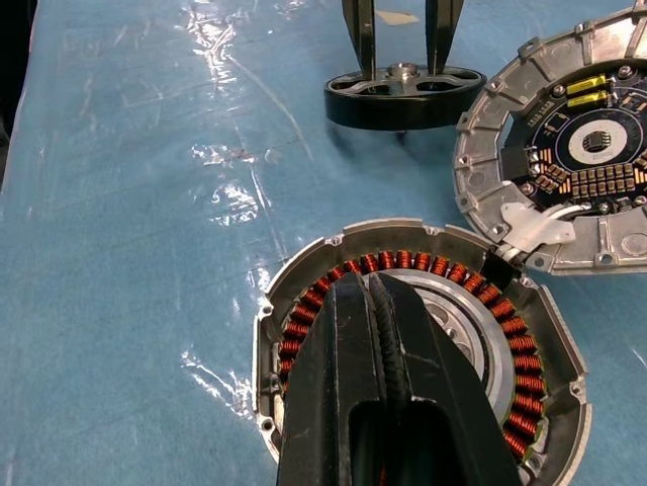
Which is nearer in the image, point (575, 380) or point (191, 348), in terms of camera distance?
point (575, 380)

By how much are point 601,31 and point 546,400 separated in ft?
0.406

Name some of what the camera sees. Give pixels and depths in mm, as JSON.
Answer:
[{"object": "motor housing", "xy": [499, 349], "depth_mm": 118}]

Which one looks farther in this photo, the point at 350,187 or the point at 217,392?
the point at 350,187

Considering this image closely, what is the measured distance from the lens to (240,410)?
137 mm

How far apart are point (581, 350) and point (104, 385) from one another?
17.4 centimetres

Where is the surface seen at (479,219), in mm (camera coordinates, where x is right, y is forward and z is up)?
(59, 145, 10)

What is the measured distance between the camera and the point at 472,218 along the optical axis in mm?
146

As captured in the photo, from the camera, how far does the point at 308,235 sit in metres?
0.183

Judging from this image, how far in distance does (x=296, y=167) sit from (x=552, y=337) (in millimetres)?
141

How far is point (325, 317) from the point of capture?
0.254 ft

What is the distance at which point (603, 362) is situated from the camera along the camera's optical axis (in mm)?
142

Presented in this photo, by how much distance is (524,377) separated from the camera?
0.382 ft

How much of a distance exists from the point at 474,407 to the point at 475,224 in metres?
0.095

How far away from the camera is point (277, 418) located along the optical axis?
11.3cm

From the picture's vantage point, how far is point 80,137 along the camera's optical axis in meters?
0.243

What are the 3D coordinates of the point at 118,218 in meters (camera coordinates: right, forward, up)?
(-0.097, 0.198, 0.014)

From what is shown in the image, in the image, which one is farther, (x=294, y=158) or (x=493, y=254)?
(x=294, y=158)
